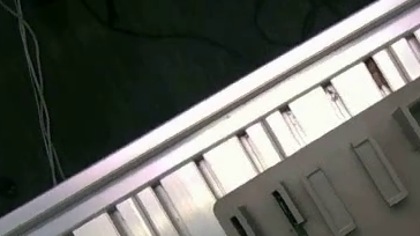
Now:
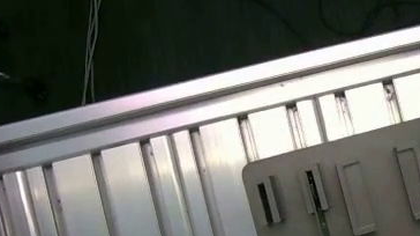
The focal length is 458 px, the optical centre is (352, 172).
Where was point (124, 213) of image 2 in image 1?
out of view
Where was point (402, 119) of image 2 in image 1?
[351, 115]
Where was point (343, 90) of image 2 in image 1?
[286, 104]
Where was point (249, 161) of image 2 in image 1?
[218, 198]
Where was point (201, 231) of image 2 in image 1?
out of view
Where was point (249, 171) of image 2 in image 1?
[220, 208]
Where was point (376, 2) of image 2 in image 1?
[309, 5]
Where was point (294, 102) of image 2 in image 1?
[244, 129]
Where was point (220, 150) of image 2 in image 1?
[187, 196]
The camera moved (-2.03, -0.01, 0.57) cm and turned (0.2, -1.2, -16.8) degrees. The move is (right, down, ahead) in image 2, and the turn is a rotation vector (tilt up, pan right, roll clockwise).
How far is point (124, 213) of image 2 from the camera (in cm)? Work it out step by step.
Same point in image 1: out of view, so can't triangulate
Depth ≈ 36.0 cm
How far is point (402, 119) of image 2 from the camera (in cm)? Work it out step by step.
Same point in image 1: (351, 115)
Lens distortion: small
Corrected for the turn = (351, 115) rotated by (-0.2, 1.2, 16.8) degrees = (377, 120)
Disparity in x = 377 − 402 = -25 px
Pixels from centre = 377 − 352 = 25 px
Depth = (focal length × move right − pixels from centre × move ahead) ÷ disparity = (458 × (-2.03) − 25 × 0.57) ÷ (-25) = (-929.74 − 14.25) ÷ (-25) = -943.99 ÷ (-25) = 37.8 cm
